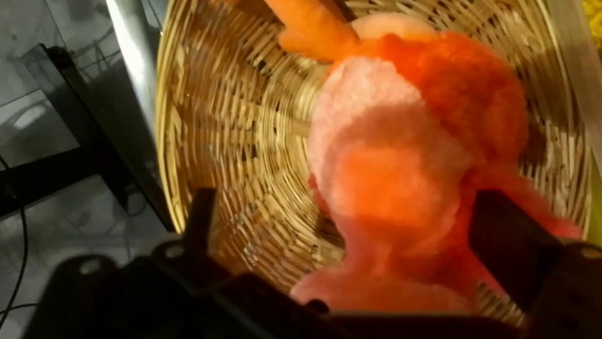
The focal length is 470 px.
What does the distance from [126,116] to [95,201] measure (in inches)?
9.13

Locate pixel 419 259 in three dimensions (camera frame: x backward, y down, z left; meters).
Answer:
(-0.166, 0.031, -0.040)

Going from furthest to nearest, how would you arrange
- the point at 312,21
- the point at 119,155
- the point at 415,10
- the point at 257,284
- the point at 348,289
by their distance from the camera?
the point at 119,155, the point at 415,10, the point at 312,21, the point at 348,289, the point at 257,284

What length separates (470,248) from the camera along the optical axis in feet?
0.55

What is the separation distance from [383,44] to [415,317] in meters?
0.11

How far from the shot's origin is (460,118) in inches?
6.50

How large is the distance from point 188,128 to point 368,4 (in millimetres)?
102

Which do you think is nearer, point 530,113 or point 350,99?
point 350,99

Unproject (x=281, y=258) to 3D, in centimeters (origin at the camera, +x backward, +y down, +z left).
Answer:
(-24.2, 4.5, 1.0)

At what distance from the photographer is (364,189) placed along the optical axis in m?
0.17

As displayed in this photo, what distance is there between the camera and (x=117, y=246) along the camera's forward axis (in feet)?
3.92

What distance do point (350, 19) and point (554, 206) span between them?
4.69 inches

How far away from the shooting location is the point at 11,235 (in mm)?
1203

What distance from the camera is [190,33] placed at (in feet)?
0.65

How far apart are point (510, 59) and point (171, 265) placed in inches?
6.43

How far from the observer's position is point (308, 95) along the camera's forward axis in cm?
24.8

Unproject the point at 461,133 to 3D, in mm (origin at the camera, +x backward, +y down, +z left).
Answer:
(-165, -12, -54)

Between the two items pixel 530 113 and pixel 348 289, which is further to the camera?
pixel 530 113

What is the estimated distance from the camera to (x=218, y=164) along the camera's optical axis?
22.7cm

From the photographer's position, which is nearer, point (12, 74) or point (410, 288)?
point (410, 288)

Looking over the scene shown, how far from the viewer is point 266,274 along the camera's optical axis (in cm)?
23.1

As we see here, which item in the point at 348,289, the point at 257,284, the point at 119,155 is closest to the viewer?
the point at 257,284

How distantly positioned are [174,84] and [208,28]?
0.095ft
